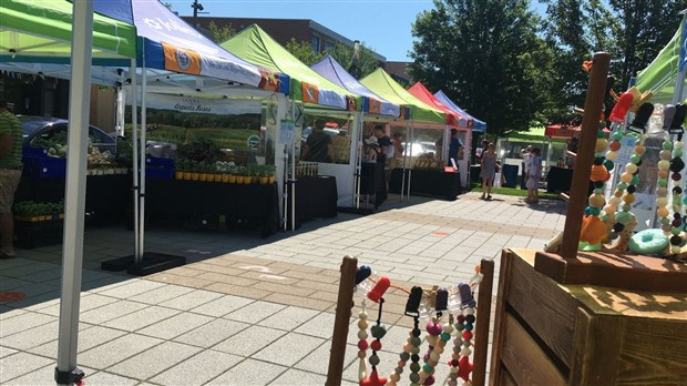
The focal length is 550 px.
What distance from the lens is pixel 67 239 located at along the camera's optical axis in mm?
1964

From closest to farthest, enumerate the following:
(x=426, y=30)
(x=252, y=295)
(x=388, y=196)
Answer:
(x=252, y=295)
(x=388, y=196)
(x=426, y=30)

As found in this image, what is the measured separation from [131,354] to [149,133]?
658cm

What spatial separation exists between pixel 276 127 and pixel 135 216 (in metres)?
3.32

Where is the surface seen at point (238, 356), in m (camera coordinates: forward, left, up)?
(3.76, 0.71, -1.11)

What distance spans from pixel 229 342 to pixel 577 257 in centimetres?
306

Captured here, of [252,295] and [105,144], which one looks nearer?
[252,295]

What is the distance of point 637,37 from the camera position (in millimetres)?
16203

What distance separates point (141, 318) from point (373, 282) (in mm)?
3096

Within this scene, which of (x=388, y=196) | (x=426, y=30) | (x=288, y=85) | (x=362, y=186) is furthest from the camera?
(x=426, y=30)

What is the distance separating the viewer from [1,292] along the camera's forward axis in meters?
4.87

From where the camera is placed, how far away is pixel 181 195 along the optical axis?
8.34 m

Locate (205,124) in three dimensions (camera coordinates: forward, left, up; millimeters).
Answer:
(9617, 2405, 1188)

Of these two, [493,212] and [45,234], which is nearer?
[45,234]

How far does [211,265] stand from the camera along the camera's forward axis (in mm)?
6371

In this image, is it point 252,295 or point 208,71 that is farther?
point 208,71

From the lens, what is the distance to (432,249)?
326 inches

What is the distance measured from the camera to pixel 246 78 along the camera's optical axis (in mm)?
7238

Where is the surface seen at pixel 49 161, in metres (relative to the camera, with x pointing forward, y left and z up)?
(7.30, 3.89, 0.42)

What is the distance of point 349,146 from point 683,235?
10298 millimetres

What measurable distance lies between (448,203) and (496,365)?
1361 centimetres

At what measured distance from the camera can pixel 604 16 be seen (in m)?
16.7

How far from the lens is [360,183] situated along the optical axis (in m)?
12.4
